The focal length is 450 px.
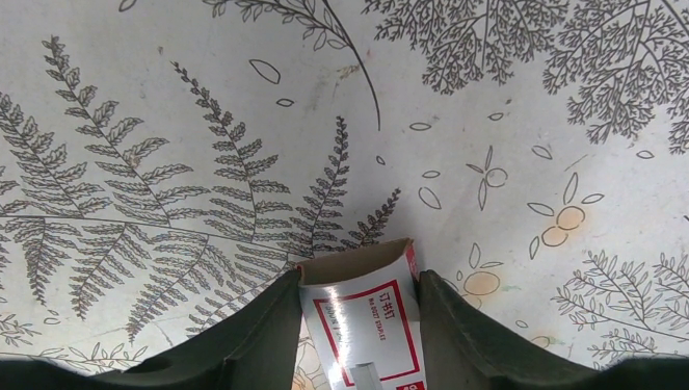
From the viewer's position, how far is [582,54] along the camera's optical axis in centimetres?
11.6

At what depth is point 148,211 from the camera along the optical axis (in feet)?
0.442

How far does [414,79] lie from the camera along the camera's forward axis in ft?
0.388

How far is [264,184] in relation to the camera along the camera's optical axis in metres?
0.132

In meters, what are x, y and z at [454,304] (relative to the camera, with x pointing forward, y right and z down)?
(0.106, 0.027, 0.027)

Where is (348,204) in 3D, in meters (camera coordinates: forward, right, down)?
(0.136, 0.001, 0.003)

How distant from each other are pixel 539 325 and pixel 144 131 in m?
0.150

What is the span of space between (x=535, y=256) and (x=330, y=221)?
71 millimetres

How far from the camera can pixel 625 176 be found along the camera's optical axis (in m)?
0.134

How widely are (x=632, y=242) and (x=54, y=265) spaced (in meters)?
0.190

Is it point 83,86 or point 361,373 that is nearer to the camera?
point 83,86

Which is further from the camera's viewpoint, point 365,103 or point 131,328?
point 131,328

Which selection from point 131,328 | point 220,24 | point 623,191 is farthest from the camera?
point 131,328

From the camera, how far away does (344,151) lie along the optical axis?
12.7 cm

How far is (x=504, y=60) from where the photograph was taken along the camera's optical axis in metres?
0.116

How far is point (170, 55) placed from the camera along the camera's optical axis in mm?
114

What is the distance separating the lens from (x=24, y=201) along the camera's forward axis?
0.433 feet

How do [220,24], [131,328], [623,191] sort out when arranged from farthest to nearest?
[131,328] > [623,191] > [220,24]

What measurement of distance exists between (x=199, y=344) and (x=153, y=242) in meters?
0.065

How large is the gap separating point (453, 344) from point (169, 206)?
0.092 metres

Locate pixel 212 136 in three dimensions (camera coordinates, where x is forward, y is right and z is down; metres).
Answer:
(0.124, -0.036, -0.016)

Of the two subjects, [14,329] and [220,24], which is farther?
[14,329]

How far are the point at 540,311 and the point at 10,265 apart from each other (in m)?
0.180
